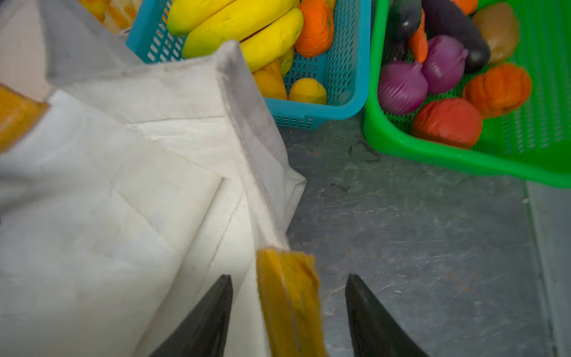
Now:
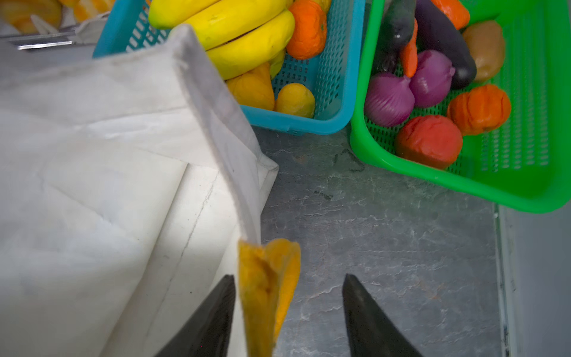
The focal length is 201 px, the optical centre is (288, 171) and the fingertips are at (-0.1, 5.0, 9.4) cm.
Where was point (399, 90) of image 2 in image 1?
[412, 75]
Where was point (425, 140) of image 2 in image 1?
[443, 122]
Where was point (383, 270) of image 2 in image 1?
[408, 262]
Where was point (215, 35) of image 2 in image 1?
[229, 34]
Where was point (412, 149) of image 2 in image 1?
[429, 133]
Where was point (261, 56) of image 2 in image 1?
[272, 52]
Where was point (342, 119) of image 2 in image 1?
[356, 104]
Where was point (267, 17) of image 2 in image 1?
[277, 14]
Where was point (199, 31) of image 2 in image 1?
[214, 32]
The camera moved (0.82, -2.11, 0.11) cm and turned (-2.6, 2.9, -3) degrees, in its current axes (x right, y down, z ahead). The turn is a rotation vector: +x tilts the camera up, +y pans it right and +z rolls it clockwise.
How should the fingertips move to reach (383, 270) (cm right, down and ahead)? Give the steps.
Same point in image 1: (408, 262)
Lens distortion: small
Without the rotation = (408, 262) rotated by (2.6, -2.9, 3) degrees = (388, 254)
Disparity in y = 254 - 270 = -16 px
Pixels from centre = 254 - 171 = 83 px
Depth = (focal length * move down - pixels from centre * move ahead) / disparity = (201 * (-2.11) - 83 * 0.11) / (-16) = (-424.11 - 9.13) / (-16) = -433.24 / (-16) = 27.1 cm
Right of the camera ~ 12.9 cm
Down from the camera ~ 12.6 cm
From the fingertips = (right, down, depth) - fingertips = (12.9, 12.6, 27.1) - (-0.1, 5.0, 9.4) = (13.0, 7.6, 17.7) cm
Between the fingers? no
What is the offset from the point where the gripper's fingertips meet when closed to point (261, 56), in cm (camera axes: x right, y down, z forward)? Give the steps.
Same point in image 1: (272, 52)
Lens distortion: small
Without the rotation = (272, 52) rotated by (2.6, -2.9, 3) degrees = (268, 38)
Disparity in y = 38 - 56 = -18 px
Pixels from centre = 38 - 171 = -133 px
Depth = (focal length * move down - pixels from centre * move ahead) / disparity = (201 * (-2.11) - (-133) * 0.11) / (-18) = (-424.11 - (-14.63)) / (-18) = -409.48 / (-18) = 22.7 cm
Right of the camera ~ -3.1 cm
Down from the camera ~ -12.2 cm
From the fingertips = (right, down, depth) - fingertips = (-3.1, -12.2, 22.7) - (-0.1, 5.0, 9.4) = (-3.0, -17.2, 13.3) cm
Between the fingers? no
